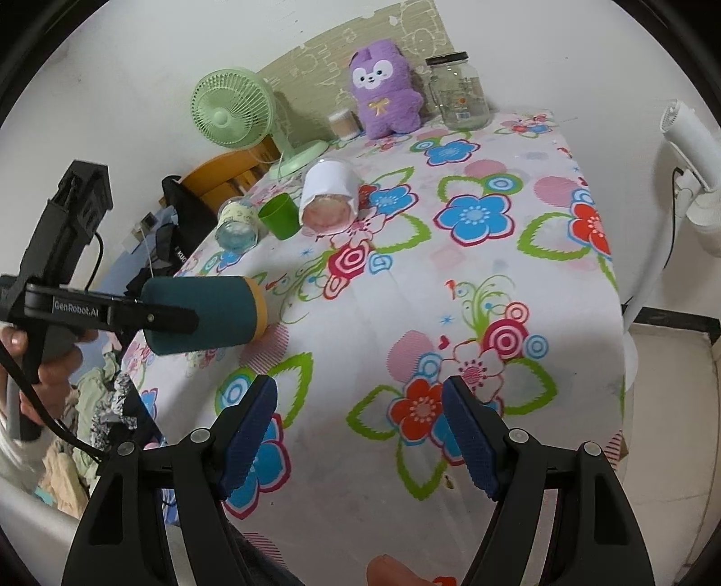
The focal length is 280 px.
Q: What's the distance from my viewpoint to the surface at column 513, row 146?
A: 29.4 cm
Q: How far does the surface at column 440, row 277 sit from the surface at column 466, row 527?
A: 17.6 cm
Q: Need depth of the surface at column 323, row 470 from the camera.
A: 15.4 cm
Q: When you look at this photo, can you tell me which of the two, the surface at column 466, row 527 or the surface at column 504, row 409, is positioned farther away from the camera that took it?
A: the surface at column 504, row 409
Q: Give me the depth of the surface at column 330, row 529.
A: 12.7 cm
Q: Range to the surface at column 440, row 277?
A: 21.1 cm
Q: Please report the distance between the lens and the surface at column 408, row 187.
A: 32.0 cm
